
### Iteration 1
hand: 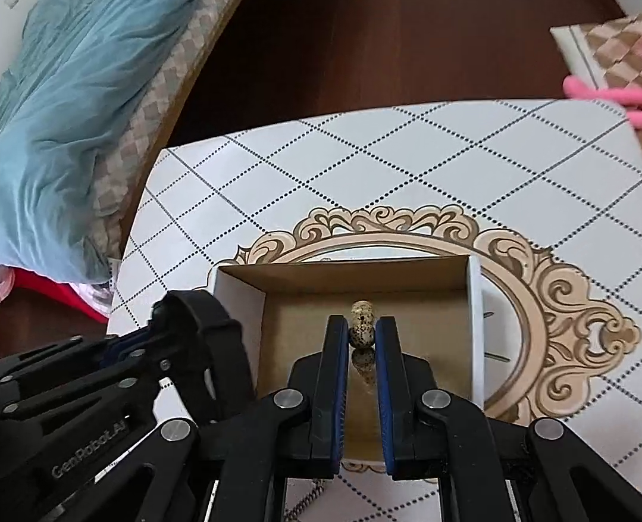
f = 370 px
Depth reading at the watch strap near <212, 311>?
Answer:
15.5 centimeters.
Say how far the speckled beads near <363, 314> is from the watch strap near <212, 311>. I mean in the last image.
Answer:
7.2 centimeters.
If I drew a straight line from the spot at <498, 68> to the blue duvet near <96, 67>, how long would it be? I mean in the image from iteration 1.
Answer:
93.8 centimeters.

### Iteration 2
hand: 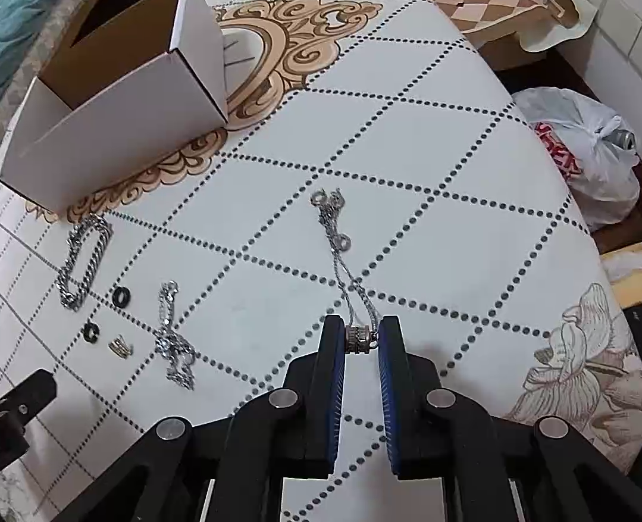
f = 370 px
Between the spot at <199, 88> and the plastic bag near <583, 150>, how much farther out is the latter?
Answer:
21.3 centimeters.
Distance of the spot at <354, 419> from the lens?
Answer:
14.8 centimeters.

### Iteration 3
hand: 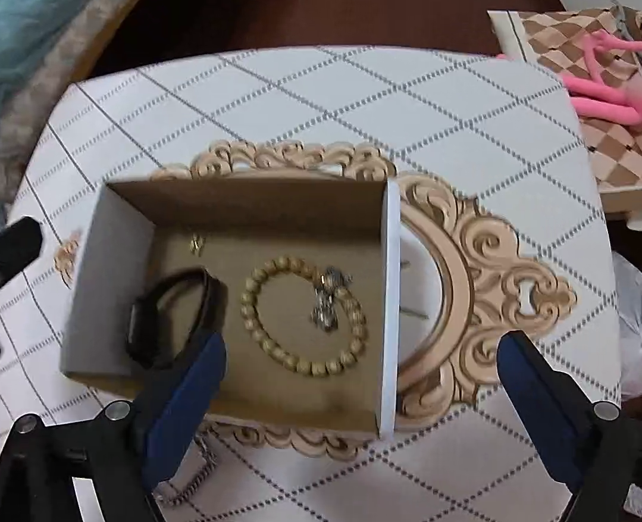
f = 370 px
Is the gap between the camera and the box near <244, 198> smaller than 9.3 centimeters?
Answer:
No.
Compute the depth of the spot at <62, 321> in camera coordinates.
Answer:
24.7 centimeters.

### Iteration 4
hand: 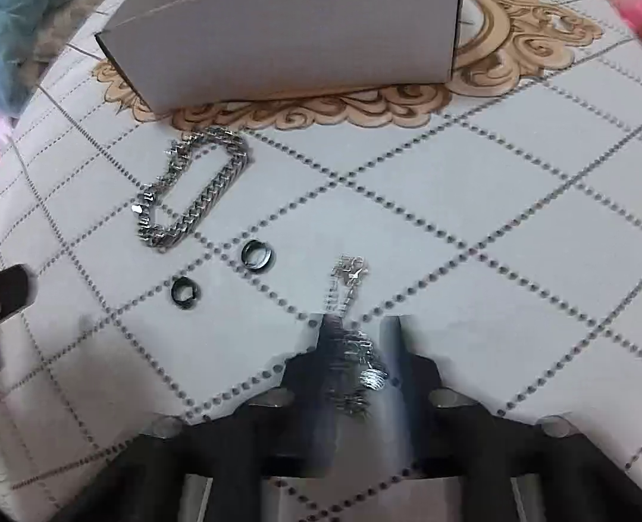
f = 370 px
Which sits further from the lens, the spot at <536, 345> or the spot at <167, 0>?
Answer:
The spot at <167, 0>.
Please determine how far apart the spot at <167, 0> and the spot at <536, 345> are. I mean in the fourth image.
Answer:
27.8 centimeters.
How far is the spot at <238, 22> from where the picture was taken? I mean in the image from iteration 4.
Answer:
13.6 centimeters.
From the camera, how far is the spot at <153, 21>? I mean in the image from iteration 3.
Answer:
101.8 centimeters.
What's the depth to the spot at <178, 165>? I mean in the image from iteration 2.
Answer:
22.3 centimeters.
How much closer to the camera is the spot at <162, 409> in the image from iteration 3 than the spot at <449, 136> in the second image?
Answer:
10.2 centimeters.
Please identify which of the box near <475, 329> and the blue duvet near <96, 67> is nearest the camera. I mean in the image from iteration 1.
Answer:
The box.
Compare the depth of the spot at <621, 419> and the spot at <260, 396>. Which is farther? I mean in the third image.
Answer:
The spot at <260, 396>.
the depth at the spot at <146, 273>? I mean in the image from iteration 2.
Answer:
20.2 centimeters.
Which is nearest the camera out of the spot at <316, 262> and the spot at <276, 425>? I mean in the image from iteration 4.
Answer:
The spot at <276, 425>.
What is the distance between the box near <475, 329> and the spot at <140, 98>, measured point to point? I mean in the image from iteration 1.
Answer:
61.6 centimeters.
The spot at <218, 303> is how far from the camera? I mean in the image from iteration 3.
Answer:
23.1 centimeters.
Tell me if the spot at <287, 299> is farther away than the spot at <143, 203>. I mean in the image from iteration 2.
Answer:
No.
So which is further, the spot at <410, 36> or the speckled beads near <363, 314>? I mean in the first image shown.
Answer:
The spot at <410, 36>.
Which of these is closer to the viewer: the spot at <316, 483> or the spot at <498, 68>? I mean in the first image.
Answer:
The spot at <316, 483>.
